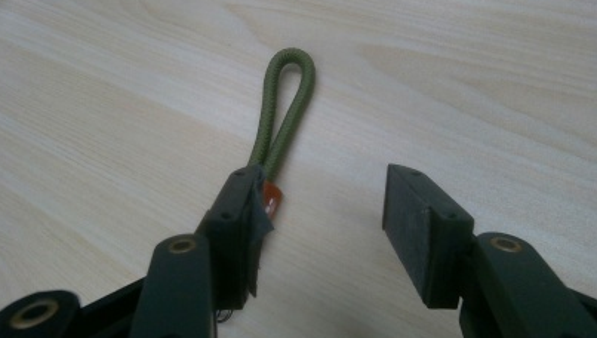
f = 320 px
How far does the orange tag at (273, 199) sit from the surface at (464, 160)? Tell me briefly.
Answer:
Looks like 0.08 m.
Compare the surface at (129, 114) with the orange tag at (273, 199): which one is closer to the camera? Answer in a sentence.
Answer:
The orange tag at (273, 199) is the nearer one.
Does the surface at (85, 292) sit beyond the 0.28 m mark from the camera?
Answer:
No
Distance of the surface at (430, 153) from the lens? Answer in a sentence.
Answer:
I'd estimate 0.14 m.
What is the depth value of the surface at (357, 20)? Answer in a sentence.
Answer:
The depth is 0.17 m.
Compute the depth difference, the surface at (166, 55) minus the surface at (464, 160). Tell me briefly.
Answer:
About 0.05 m further away.
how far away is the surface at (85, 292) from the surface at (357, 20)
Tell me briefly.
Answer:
Roughly 0.19 m in a straight line.
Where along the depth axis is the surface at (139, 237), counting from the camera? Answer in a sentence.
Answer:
It's roughly 0.16 m from the lens.
